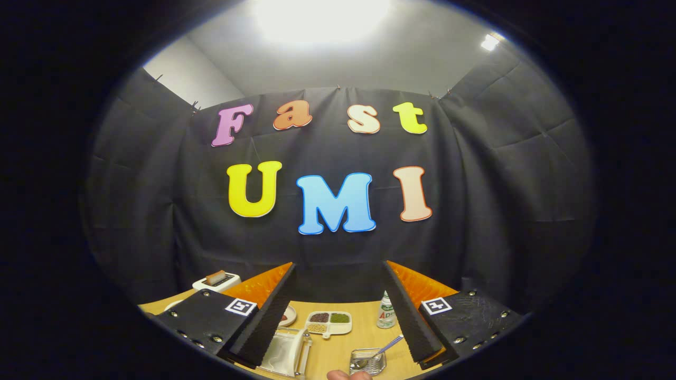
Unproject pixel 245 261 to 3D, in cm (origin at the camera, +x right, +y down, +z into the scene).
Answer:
(-48.4, 36.9, 70.5)

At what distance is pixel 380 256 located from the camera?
0.743 metres

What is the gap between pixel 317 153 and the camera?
81.5cm

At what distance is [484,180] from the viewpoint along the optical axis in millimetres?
654

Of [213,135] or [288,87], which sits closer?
[213,135]

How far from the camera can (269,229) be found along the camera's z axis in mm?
746

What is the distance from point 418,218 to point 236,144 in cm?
105.6

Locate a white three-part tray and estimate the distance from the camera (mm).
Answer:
(328,322), 443 mm

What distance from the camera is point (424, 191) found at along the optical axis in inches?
31.24

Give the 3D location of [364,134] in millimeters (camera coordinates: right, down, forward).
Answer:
(111, -371, 845)

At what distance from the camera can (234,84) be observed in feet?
5.276

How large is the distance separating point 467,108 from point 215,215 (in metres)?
1.575

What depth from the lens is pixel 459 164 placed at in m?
0.780

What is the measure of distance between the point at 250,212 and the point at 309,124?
1.975 feet

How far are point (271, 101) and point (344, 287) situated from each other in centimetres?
127.8

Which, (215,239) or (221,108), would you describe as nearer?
(215,239)

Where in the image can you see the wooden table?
(338, 353)

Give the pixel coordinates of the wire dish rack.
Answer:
(288, 353)

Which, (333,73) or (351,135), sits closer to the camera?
(351,135)

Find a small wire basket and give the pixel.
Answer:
(372, 364)

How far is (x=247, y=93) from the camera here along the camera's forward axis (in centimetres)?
189.0
